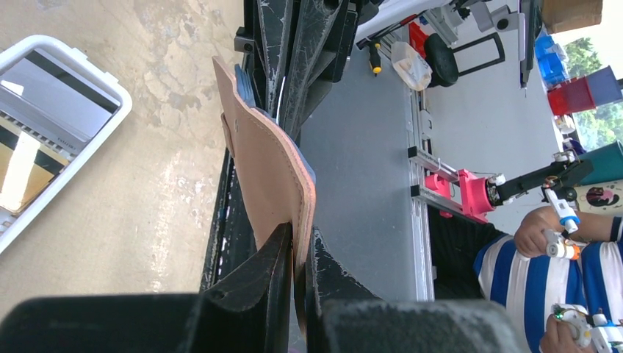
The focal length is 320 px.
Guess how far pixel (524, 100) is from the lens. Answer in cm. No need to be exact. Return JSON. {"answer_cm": 232}
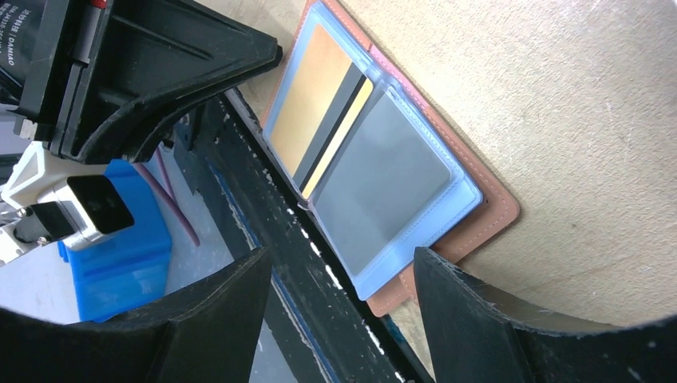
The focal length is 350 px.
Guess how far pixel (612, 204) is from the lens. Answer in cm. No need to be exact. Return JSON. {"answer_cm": 11}
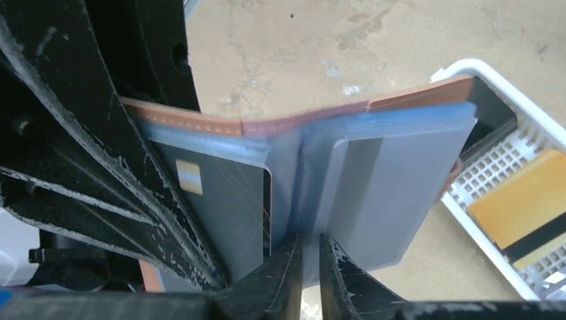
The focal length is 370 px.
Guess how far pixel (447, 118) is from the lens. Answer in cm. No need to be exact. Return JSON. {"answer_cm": 13}
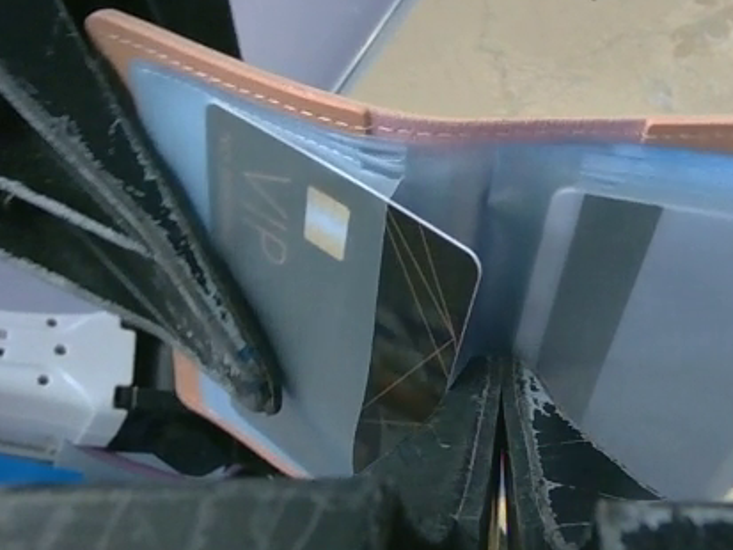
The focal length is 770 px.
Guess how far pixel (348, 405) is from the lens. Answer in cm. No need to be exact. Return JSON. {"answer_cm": 15}
